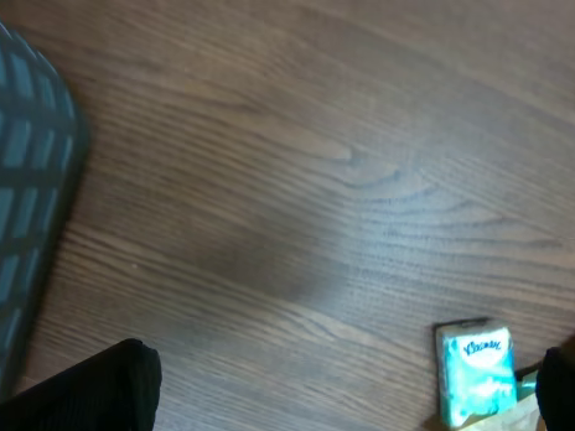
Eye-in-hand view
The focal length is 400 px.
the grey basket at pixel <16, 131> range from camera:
7.1 in.
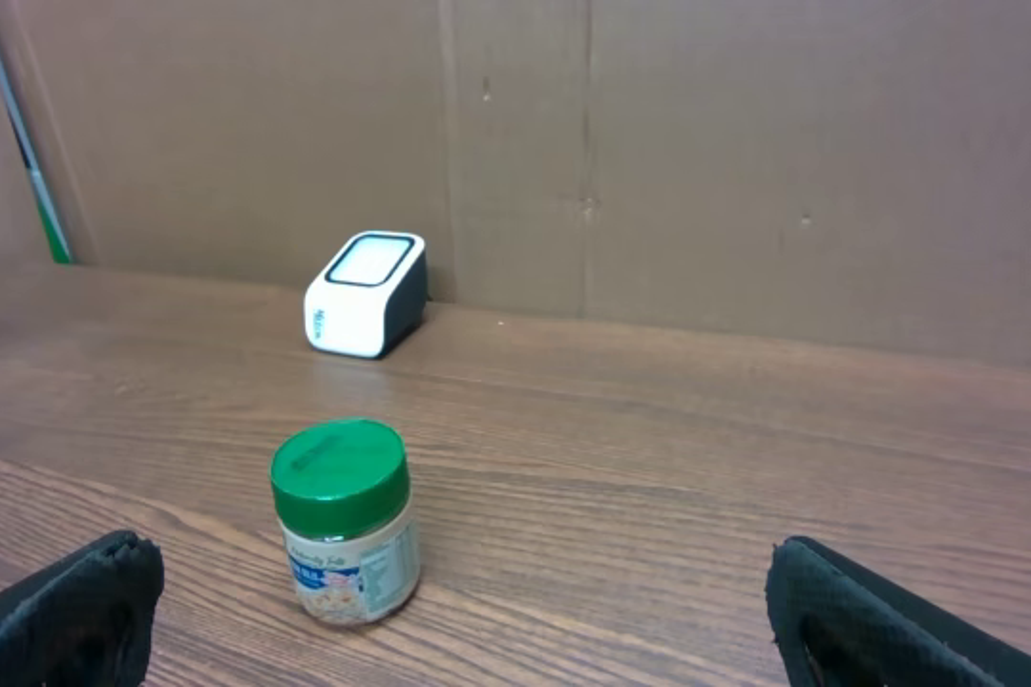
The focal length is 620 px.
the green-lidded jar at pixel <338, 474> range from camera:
11.4 in.
